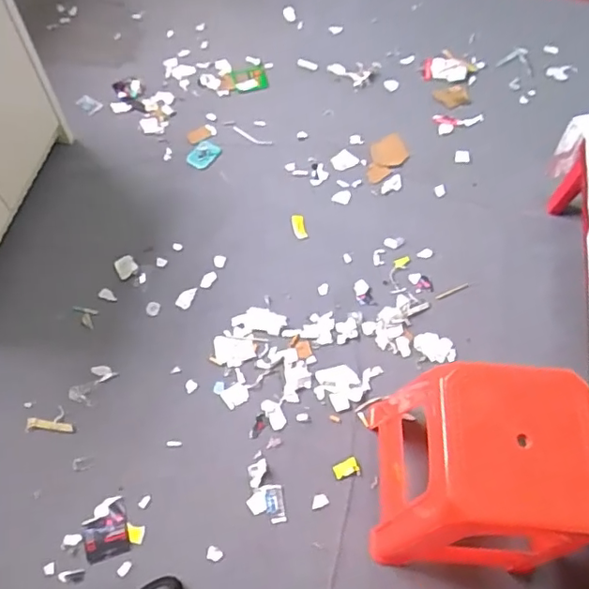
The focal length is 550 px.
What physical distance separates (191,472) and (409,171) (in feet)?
3.568

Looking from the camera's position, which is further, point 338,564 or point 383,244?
point 383,244

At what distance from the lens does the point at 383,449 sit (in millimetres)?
1341

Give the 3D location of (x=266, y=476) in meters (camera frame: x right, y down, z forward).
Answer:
(-0.067, 0.443, 1.330)

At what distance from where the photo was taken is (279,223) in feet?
5.432

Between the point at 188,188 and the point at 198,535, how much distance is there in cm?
100.9

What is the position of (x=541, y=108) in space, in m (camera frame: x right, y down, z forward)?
(0.820, -0.618, 1.831)

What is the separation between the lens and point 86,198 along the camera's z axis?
1667 mm

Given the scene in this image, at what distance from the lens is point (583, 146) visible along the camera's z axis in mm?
1485

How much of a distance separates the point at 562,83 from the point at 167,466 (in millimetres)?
1773

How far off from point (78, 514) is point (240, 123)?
48.87 inches

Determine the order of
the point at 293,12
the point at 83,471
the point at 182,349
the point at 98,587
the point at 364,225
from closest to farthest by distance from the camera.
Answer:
the point at 98,587, the point at 83,471, the point at 182,349, the point at 364,225, the point at 293,12

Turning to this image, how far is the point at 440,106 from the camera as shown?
6.054ft

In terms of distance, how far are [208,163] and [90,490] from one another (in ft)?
3.325

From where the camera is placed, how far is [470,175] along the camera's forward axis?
5.626 ft

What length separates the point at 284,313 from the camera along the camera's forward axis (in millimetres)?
1523

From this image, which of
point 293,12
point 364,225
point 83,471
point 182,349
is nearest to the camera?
point 83,471

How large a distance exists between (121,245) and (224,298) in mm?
352

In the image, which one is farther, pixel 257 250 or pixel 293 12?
pixel 293 12

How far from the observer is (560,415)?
93.6cm

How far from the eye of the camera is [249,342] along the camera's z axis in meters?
1.488

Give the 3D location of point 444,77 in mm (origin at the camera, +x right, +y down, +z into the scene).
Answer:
(513, -745, 1888)

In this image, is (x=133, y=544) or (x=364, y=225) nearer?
(x=133, y=544)
